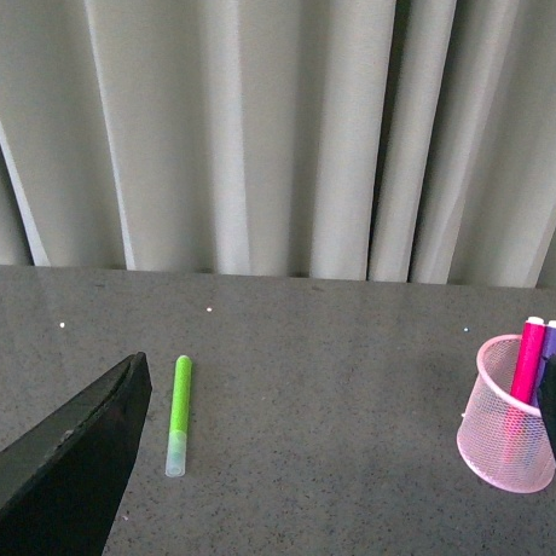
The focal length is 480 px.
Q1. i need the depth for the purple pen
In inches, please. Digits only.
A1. 14.3

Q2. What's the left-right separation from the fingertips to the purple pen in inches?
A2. right by 7.4

